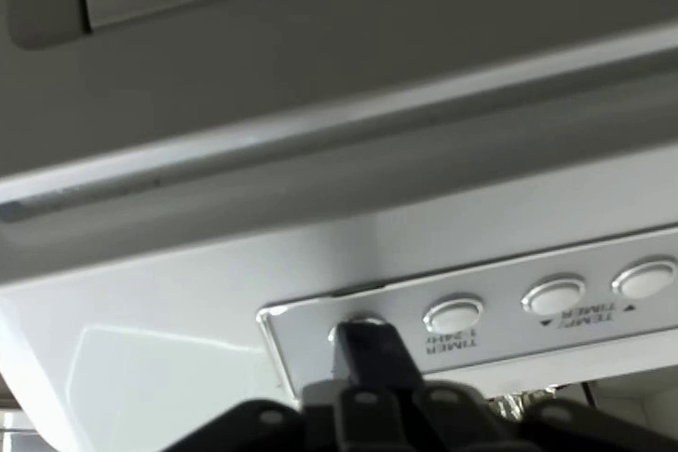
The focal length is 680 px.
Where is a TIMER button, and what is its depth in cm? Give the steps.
Location: (454, 316)
Edge pixels: (425, 325), (482, 307)
Apparent size = sqrt((482 - 425)**2 + (325 - 307)**2) = 60 px
Physical size ~ 1.5 cm
Depth = focal length * physical size / apparent size = 680 * 1.5 / 60 = 17.0 cm
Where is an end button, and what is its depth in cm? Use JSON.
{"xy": [336, 332], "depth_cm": 16.8}
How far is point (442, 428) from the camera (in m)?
0.117
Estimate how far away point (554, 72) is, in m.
0.136
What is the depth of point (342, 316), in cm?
17.7
